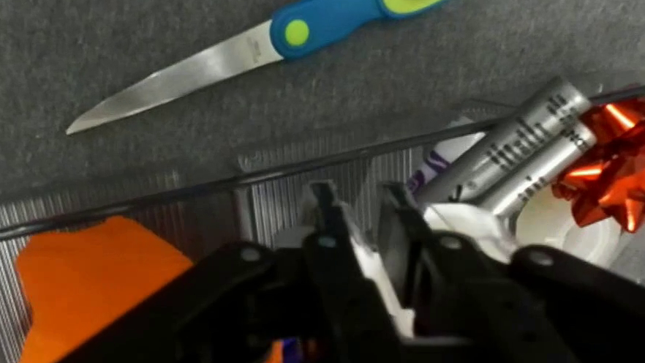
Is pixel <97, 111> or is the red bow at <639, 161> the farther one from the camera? Farther: the red bow at <639, 161>
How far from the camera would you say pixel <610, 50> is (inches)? Estimated at 11.4 in.
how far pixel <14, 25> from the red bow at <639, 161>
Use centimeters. approx 23.8 cm
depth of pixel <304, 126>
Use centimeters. 23.1 cm or so.
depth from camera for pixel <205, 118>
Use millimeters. The camera is 211 mm from pixel <205, 118>.
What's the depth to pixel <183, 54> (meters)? Estimated at 0.199 m.
